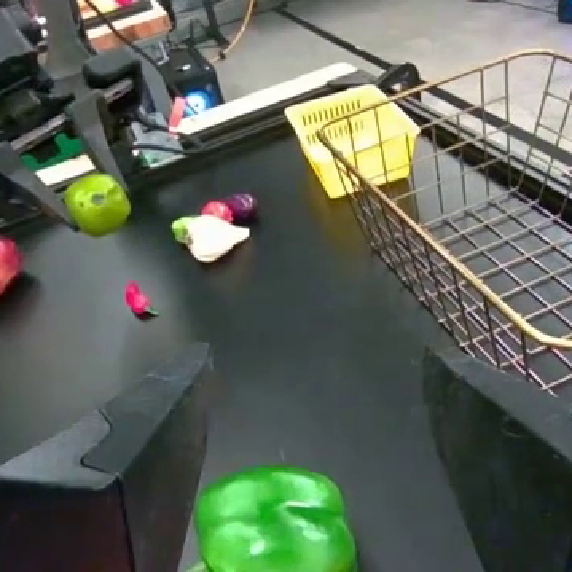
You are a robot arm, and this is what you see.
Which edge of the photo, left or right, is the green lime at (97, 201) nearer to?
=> left
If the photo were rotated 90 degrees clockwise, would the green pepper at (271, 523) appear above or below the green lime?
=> below
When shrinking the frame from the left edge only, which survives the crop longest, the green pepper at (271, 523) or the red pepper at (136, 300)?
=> the green pepper
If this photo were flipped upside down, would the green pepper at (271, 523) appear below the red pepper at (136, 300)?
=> no
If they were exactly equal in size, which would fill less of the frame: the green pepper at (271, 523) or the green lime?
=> the green lime
